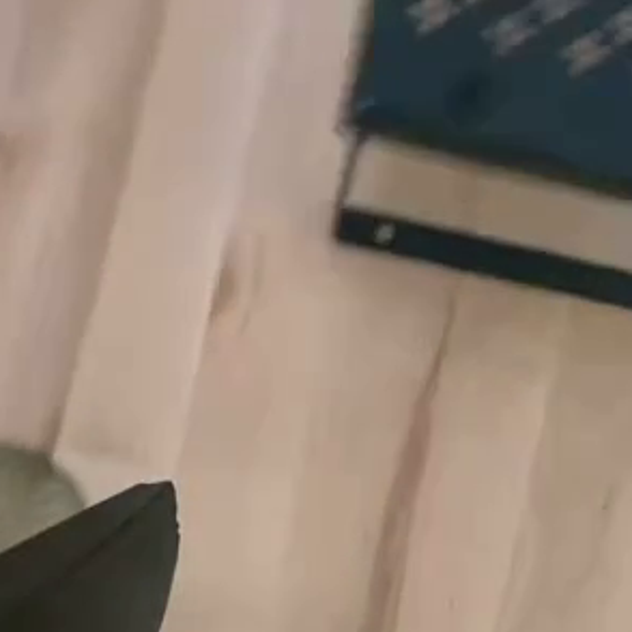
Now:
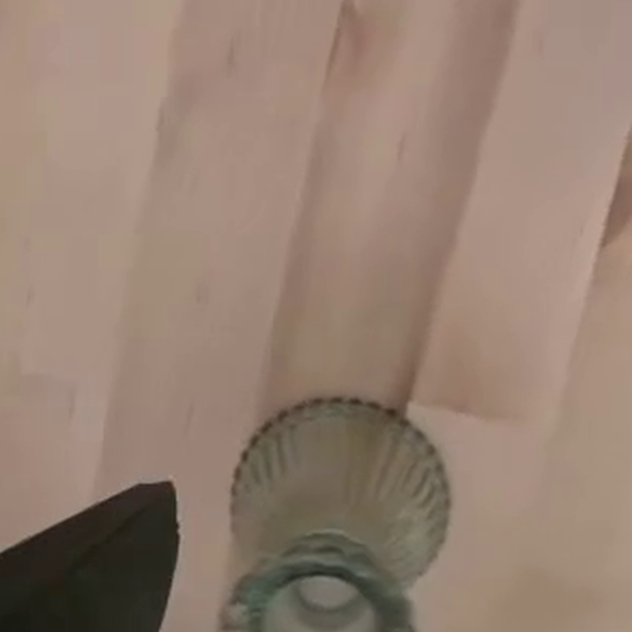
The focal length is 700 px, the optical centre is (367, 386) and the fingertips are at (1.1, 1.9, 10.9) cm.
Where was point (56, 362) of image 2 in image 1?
out of view
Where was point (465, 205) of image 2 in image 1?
[99, 288]
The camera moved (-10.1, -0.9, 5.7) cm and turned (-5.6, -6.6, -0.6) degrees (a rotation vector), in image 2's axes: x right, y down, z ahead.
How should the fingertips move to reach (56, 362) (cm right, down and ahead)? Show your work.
Match in image 1: out of view, so can't triangulate
Depth ~ 22.4 cm
Right of the camera = (x - centre x) * depth / focal length = (56 - 367) * 22.4 / 700 = -10.0 cm
Down from the camera = (y - centre y) * depth / focal length = (362 - 386) * 22.4 / 700 = -0.8 cm
Offset = (right, down, depth) - fingertips = (-10.0, -0.8, 22.4) - (1.1, 1.9, 10.9) = (-11.1, -2.7, 11.5) cm
Between the fingers? no
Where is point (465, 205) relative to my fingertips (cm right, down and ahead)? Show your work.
Match in image 1: (99, 288)
Lens distortion: small
Corrected for the turn = (99, 288) rotated by (5.6, 6.6, 0.6) degrees = (185, 220)
Parallax in x = 185 - 465 = -280 px
Pixels from centre = 185 - 367 = -182 px
Depth = (focal length * move right - pixels from centre * move ahead) / parallax = (700 * (-10.1) - (-182) * 5.7) / (-280) = (-7070 - (-1037.4)) / (-280) = -6032.6 / (-280) = 21.5 cm
Right of the camera = (x - centre x) * depth / focal length = (465 - 367) * 21.5 / 700 = 3.0 cm
Down from the camera = (y - centre y) * depth / focal length = (205 - 386) * 21.5 / 700 = -5.6 cm
Offset = (right, down, depth) - fingertips = (3.0, -5.6, 21.5) - (1.1, 1.9, 10.9) = (1.9, -7.5, 10.6) cm
Between the fingers? no
